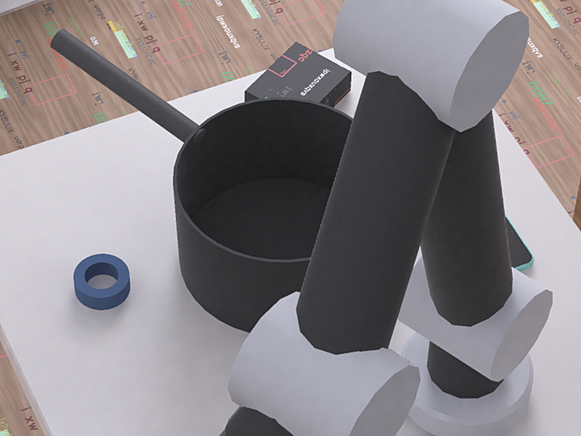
Check which of the point at column 131, row 145 and the point at column 128, row 109 is farther from the camera. The point at column 128, row 109.
the depth at the point at column 250, row 87? 2.13 meters.
Who's closer to the camera, the point at column 310, row 386 or the point at column 204, row 295? The point at column 310, row 386.
From where this photo was taken, how far away is the point at column 201, row 203? 2.05 meters.
